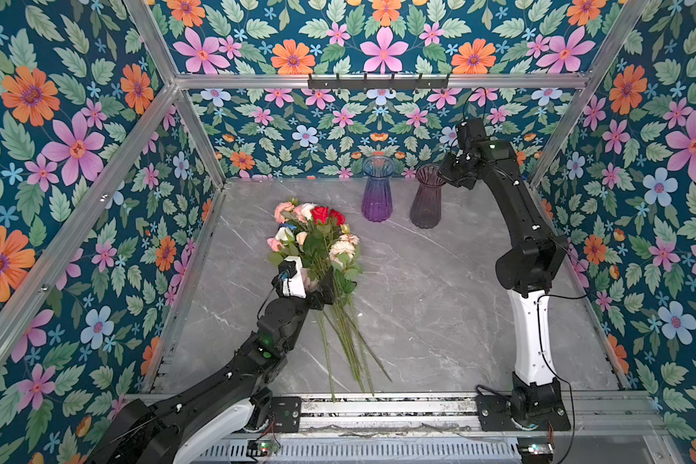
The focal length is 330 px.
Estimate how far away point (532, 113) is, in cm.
105.2
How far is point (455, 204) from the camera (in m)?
1.147
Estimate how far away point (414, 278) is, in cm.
97.4
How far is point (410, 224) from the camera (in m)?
1.082
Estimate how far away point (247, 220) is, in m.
1.107
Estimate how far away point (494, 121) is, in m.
1.074
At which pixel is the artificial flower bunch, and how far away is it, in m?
(317, 239), 0.967 m
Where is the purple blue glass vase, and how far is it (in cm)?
(376, 189), 97.0 cm
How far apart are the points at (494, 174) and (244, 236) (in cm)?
77.9
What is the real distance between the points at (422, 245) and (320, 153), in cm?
47.6
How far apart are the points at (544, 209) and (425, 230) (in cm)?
47.8
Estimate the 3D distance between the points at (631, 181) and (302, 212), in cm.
87.7
